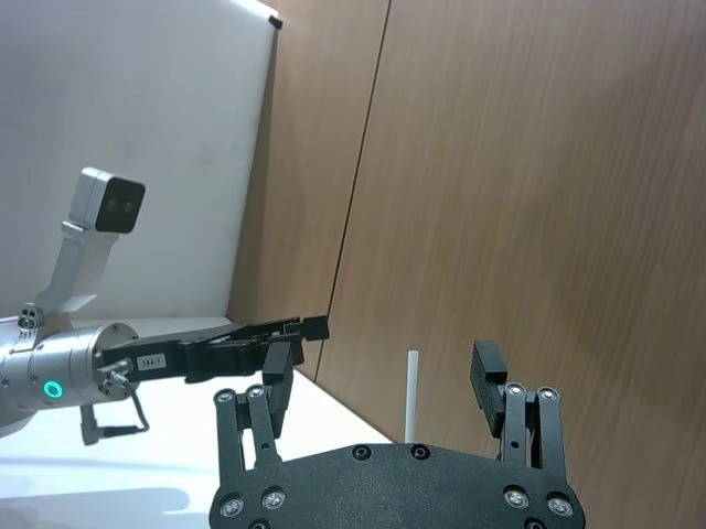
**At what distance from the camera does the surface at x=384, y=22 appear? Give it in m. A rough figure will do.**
0.72 meters

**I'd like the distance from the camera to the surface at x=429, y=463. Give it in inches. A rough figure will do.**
4 inches

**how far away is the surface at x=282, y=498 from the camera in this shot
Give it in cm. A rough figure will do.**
10 centimeters

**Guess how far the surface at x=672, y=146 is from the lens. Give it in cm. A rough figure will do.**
40 centimeters

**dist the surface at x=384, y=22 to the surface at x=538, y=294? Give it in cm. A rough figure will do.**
52 centimeters

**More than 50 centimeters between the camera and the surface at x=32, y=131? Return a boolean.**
True

